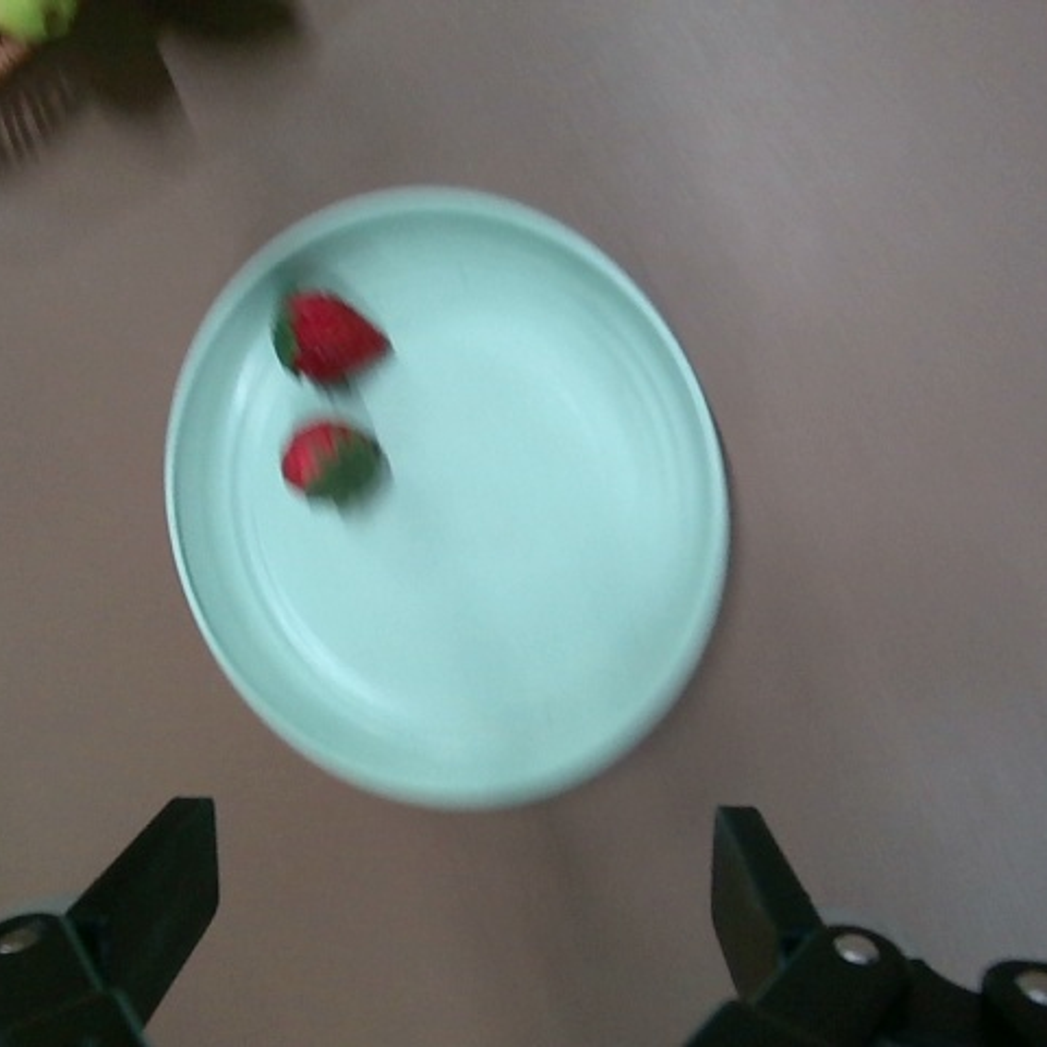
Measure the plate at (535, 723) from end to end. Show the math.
True span ≈ 20.5 cm
Edge pixels: (333, 208), (559, 790)
Apparent span = √((559 − 333)² + (790 − 208)²) = 624 px
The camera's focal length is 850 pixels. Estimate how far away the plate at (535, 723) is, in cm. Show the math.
Distance from the camera = focal length × true span / apparent span = 850 × 20.5 / 624 = 27.9 cm
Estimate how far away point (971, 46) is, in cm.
23.5
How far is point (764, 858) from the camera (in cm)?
12.8
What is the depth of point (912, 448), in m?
0.254
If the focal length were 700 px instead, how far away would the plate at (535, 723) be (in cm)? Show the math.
Distance from the camera = focal length × true span / apparent span = 700 × 20.5 / 624 = 23.0 cm
